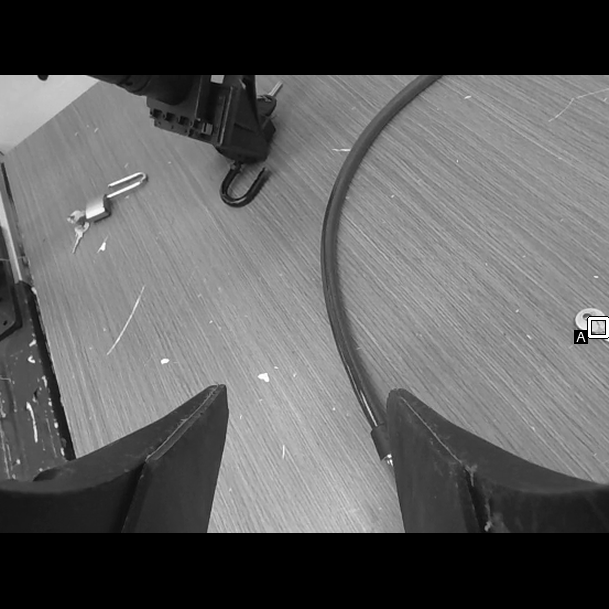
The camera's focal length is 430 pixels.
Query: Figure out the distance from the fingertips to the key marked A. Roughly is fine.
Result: 10 inches
